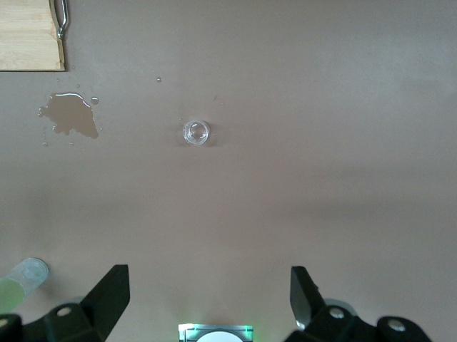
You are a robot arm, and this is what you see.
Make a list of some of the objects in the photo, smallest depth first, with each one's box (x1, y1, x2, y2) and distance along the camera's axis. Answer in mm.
1. wooden board: [0, 0, 64, 71], 546 mm
2. clear glass object: [184, 120, 210, 145], 606 mm
3. clear glass object: [0, 258, 49, 314], 640 mm

